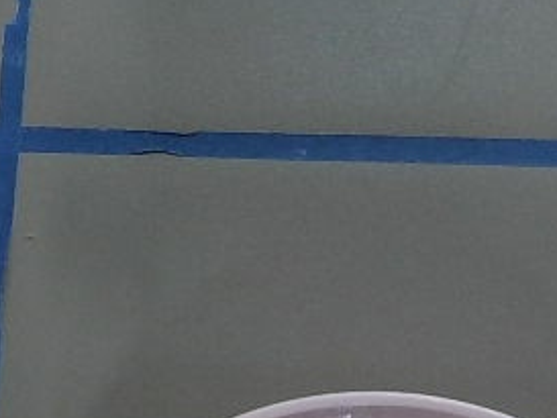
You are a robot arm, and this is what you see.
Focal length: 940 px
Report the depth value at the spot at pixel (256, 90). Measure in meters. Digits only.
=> 0.361
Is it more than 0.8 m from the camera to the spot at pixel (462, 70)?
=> no
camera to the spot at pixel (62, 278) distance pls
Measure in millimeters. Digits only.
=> 355
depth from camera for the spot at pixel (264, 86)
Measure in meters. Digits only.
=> 0.361
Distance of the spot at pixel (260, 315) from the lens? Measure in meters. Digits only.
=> 0.347
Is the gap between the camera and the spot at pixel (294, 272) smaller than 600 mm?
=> yes
